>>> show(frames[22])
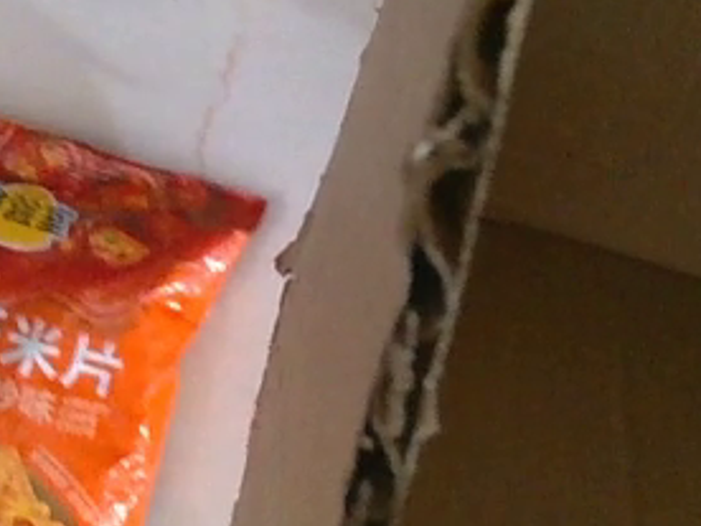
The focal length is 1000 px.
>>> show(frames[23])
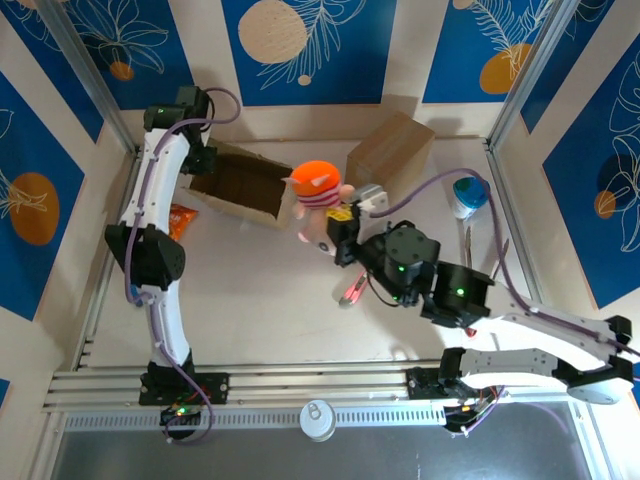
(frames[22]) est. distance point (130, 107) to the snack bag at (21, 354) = 8.6cm.
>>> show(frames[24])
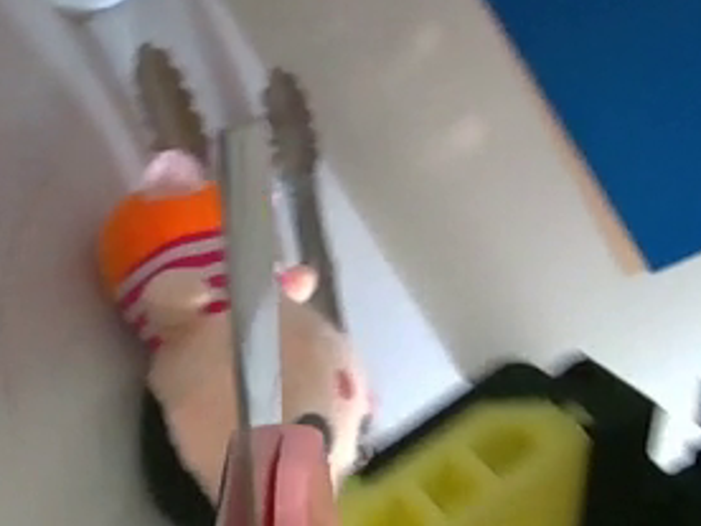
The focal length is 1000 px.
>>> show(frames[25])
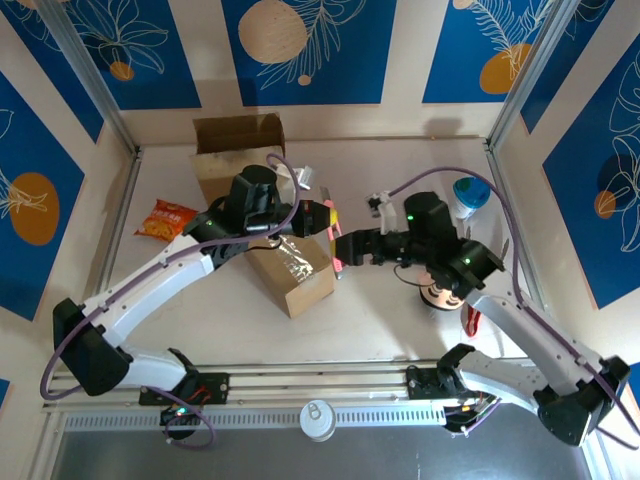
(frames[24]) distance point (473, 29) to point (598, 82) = 8.8cm.
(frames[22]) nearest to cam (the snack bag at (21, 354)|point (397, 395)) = Point (397, 395).
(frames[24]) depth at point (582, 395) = 18.3cm.
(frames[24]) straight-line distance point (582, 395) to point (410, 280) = 57.5cm.
